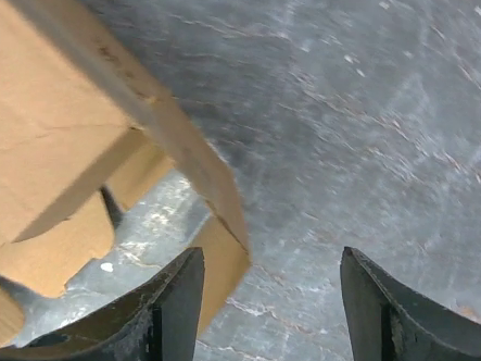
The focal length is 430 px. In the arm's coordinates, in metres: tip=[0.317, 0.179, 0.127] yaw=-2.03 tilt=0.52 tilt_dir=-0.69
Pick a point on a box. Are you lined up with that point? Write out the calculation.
Box: pixel (48, 115)
Going straight down, the gripper lands at: (246, 165)
Error right in the picture: about -0.068 m
Error up in the picture: about 0.050 m
Picture right, in the arm's axes = (cos(yaw), sin(yaw)) = (cos(-2.03), sin(-2.03)) = (-0.443, -0.896)
Picture up, in the arm's axes = (-sin(yaw), cos(yaw)) = (0.896, -0.443)
Move = error right * picture right + error up * picture up = -0.068 * (-0.443, -0.896) + 0.050 * (0.896, -0.443) = (0.075, 0.039) m
Target = tip + move = (0.317, 0.179) + (0.075, 0.039) = (0.392, 0.218) m
Distance to move = sqrt(0.075^2 + 0.039^2) = 0.085 m
Lined up (within 0.02 m)? 0.085 >= 0.02, so no
